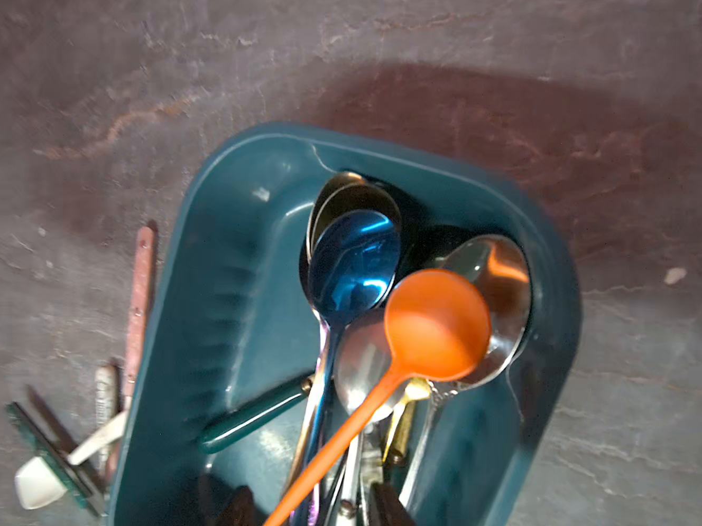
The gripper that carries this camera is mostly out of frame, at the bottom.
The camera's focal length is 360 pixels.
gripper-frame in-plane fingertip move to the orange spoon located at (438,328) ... Right 46 mm, up 22 mm.
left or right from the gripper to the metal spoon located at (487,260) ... Right.
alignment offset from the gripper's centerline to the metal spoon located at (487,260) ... Right 65 mm, up 43 mm.
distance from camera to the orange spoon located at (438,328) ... 131 mm.
